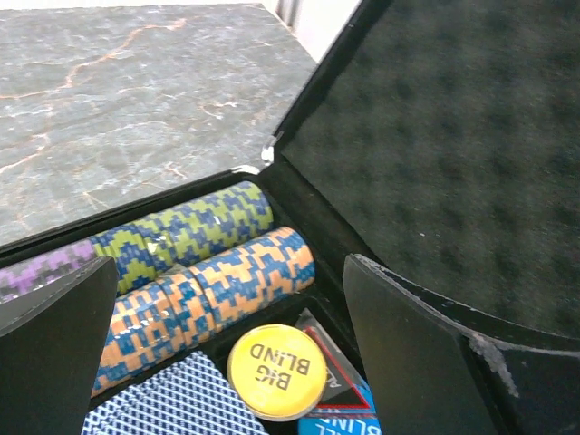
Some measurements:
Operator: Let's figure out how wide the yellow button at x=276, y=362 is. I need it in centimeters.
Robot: 4.8 centimeters or so.
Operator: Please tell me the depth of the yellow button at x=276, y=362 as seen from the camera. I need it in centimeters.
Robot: Maybe 20.2 centimeters.
